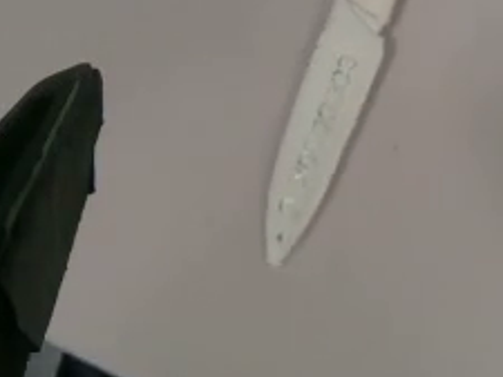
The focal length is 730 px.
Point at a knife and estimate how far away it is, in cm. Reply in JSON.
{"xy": [343, 68], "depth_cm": 29.9}
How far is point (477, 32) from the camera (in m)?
0.296
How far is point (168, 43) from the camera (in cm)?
31.4
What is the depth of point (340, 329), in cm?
29.3
